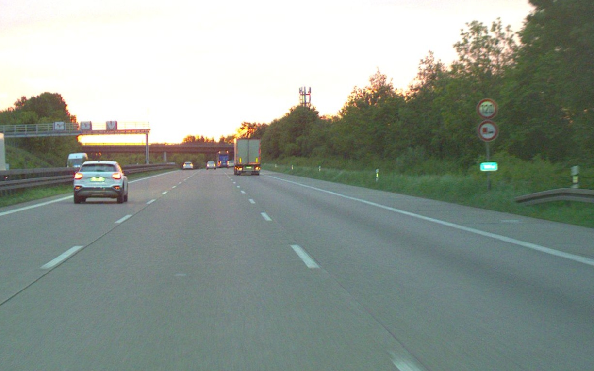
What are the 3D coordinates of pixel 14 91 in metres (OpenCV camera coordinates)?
(-10.01, -3.30, 58.68)

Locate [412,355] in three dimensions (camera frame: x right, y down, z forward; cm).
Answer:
(91, 133, 1314)

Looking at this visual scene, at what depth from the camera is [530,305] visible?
17.6m

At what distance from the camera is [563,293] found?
62.8 ft

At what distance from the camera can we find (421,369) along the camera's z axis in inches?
482

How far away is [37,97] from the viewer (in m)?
58.7

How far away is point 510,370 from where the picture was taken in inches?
484

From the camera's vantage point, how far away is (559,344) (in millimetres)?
13929

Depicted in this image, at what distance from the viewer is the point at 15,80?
5865 centimetres

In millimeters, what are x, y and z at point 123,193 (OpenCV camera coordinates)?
(-5902, 254, 56280)

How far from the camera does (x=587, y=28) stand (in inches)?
2000

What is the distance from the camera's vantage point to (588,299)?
18255 mm
